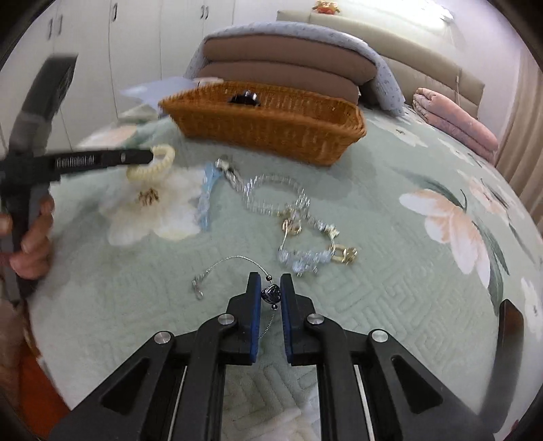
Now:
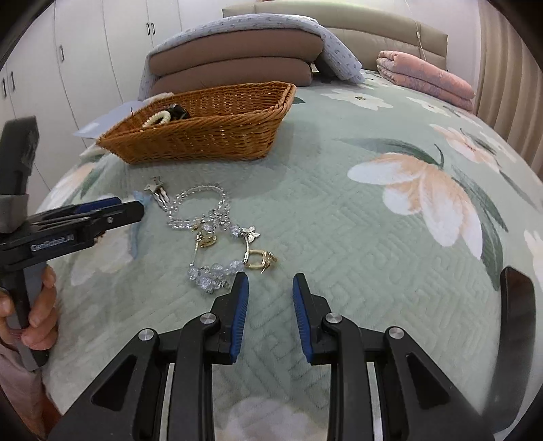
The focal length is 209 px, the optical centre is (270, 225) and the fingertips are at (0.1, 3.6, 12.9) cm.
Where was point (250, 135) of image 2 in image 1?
[330, 144]
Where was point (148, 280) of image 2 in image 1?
[223, 255]
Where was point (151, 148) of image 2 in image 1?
[220, 127]
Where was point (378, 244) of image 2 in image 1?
[421, 260]
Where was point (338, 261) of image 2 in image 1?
[397, 267]
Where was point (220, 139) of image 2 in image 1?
[300, 139]
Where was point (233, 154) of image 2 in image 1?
[304, 156]
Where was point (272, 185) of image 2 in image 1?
[341, 193]
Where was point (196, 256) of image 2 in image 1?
[283, 241]
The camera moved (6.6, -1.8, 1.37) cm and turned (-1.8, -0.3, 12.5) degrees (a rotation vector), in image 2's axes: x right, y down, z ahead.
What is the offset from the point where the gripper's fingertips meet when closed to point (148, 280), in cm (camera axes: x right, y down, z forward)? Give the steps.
Same point in image 1: (223, 255)
Lens distortion: too large to triangulate
Estimated depth ≈ 13.6 cm
Right of the camera ≈ -9.3 cm
Down from the camera ≈ 4.2 cm
Offset = (right, down, depth) - fingertips = (-9.3, 4.2, 13.6) - (0.1, 3.6, 12.9) = (-9.4, 0.6, 0.7) cm
Would the fingertips close on that exact spot? no
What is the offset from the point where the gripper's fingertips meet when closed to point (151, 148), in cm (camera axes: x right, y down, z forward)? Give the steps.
Same point in image 1: (220, 127)
Lens distortion: too large to triangulate
Estimated depth ≈ 22.5 cm
Right of the camera ≈ -15.5 cm
Down from the camera ≈ -10.0 cm
Offset = (right, down, depth) - fingertips = (-15.5, -10.0, 22.5) - (0.1, 3.6, 12.9) = (-15.6, -13.6, 9.6) cm
Would the fingertips close on that exact spot? no
